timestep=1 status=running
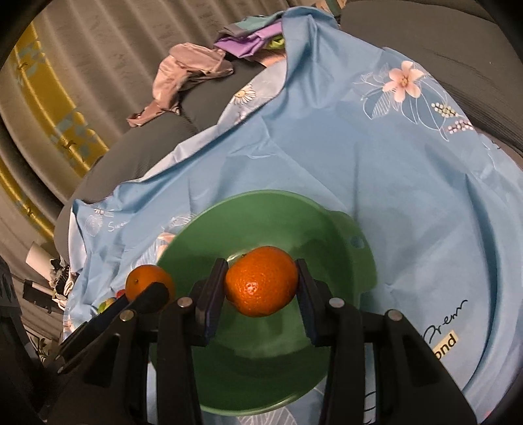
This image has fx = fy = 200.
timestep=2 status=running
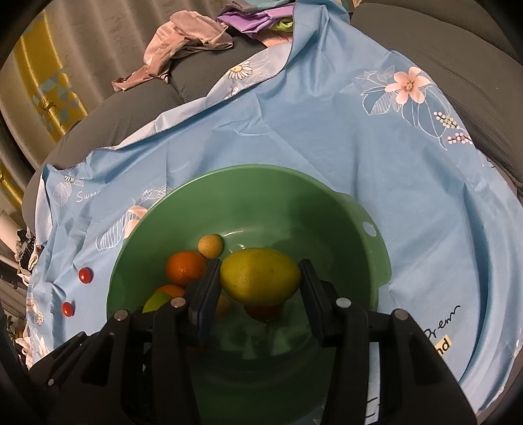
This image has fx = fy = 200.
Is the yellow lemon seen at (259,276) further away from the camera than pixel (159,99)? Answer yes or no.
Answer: No.
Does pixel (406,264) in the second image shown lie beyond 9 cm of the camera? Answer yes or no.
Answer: Yes.
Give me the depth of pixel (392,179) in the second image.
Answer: About 22.6 cm.
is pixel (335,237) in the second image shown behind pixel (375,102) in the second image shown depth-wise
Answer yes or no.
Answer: No.
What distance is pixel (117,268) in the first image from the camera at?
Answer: About 35.6 cm.
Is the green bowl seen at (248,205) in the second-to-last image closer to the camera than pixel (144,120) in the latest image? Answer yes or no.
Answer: Yes.
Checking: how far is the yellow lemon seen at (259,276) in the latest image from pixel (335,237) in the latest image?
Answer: About 7.0 cm.
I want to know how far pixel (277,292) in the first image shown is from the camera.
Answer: About 8.8 cm.
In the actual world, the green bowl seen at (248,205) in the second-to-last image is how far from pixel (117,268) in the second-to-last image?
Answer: About 37.1 cm.
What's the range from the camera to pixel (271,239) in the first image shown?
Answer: About 23.1 cm.
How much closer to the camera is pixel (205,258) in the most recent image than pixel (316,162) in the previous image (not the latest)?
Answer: 12.2 cm.
